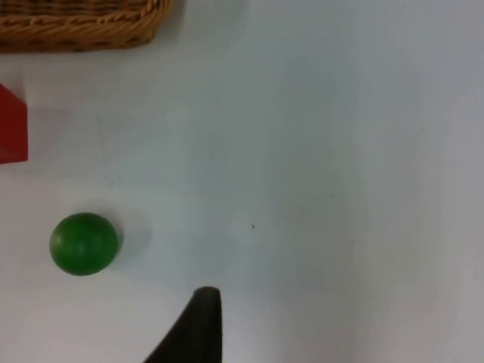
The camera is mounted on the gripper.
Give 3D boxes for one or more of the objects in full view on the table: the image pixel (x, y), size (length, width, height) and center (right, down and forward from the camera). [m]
1. green ball: [83, 243]; [0.042, 0.042, 0.038]; [-0.109, 0.046, 0.329] m

